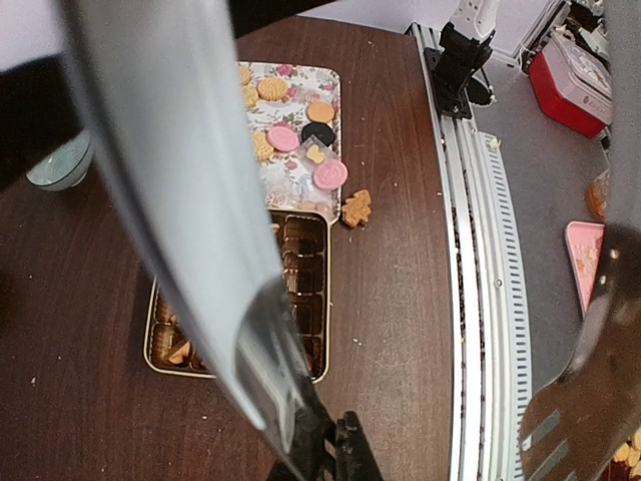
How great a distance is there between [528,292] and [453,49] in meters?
0.405

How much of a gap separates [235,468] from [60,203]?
0.421 m

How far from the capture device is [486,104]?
0.566m

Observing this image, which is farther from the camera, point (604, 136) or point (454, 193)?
point (604, 136)

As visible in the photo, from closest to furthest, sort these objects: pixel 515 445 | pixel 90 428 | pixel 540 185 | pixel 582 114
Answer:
1. pixel 90 428
2. pixel 515 445
3. pixel 540 185
4. pixel 582 114

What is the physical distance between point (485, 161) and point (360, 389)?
40.6 centimetres

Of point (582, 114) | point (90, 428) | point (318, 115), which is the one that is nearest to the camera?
point (90, 428)

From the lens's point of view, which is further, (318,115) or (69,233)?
(318,115)

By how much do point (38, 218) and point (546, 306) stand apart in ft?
2.489

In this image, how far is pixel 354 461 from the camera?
6.6 centimetres

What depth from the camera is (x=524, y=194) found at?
49.8 centimetres

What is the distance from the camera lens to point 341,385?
357mm

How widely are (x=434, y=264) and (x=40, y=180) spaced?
0.546 m

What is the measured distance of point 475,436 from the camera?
35.2 cm

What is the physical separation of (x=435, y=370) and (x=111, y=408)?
0.386 meters

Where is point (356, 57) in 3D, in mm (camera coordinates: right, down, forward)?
(49, -359, 556)

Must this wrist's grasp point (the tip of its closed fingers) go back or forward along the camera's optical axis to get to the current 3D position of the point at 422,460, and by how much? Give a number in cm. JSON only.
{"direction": "forward", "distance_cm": 24.3}

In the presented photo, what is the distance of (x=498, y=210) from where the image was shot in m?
0.475

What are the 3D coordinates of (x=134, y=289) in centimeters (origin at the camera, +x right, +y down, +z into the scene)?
(-23.3, 4.5, 35.6)

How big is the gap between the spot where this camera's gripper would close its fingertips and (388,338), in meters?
0.303

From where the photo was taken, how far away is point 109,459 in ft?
0.916

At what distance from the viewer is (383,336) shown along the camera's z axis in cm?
38.4

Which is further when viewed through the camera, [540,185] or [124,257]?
[540,185]

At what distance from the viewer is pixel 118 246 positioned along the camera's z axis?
37.0 cm

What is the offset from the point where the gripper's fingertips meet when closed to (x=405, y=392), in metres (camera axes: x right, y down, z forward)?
(0.087, 0.111, 0.270)

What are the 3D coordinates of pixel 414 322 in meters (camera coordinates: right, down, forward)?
(0.103, 0.086, 0.396)

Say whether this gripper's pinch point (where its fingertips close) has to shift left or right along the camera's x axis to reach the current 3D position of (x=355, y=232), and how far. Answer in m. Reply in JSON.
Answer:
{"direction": "right", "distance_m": 0.031}
